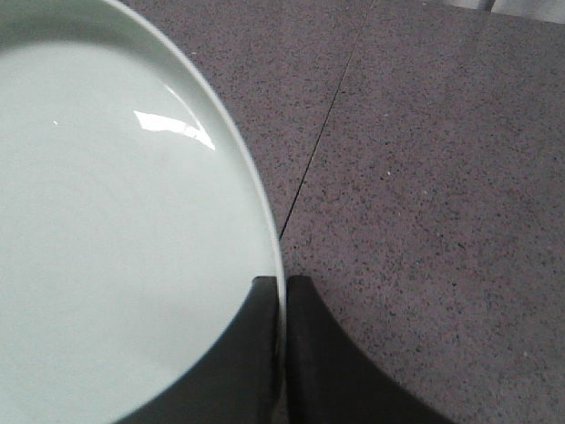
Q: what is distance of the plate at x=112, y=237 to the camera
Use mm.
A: The plate at x=112, y=237 sits about 149 mm away.
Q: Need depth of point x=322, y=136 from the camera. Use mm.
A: Point x=322, y=136 sits about 390 mm away.
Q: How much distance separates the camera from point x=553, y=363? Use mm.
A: It's about 274 mm away.
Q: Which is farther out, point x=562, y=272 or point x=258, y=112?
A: Probably point x=258, y=112.
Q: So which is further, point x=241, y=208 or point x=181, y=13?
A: Point x=181, y=13, by depth.
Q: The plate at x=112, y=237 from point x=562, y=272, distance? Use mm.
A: roughly 303 mm
